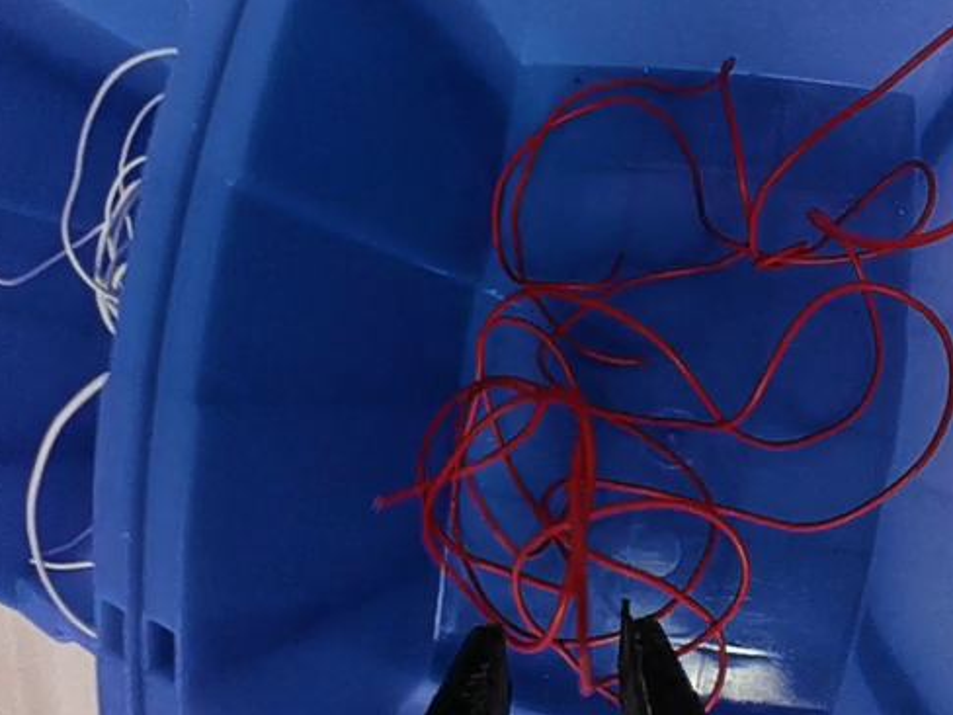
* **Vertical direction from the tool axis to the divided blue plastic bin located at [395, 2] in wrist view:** Up.
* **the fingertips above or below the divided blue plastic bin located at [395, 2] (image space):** Below.
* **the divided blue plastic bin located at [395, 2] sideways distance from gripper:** 0.036 m to the left.
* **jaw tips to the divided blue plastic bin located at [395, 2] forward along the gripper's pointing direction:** 0.091 m.
